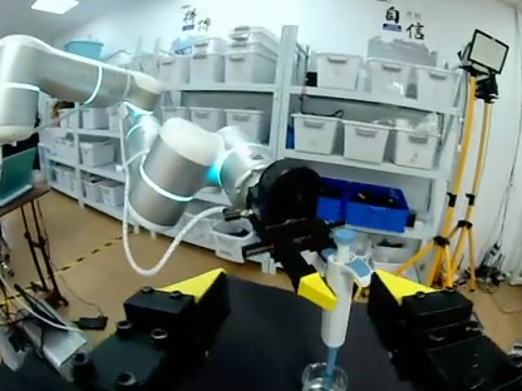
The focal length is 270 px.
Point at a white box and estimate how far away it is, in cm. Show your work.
Position in the image: (365, 139)
Opposite edges: (344, 138), (386, 145)
Span in the image = √((386 - 344)² + (145 - 138)²) = 43 px
Real span ≈ 25.6 cm
Depth = focal length · real span / span in the image = 270 · 25.6 / 43 = 160.7 cm
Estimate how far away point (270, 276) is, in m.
1.853
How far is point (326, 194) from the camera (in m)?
1.920
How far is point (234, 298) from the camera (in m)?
0.566
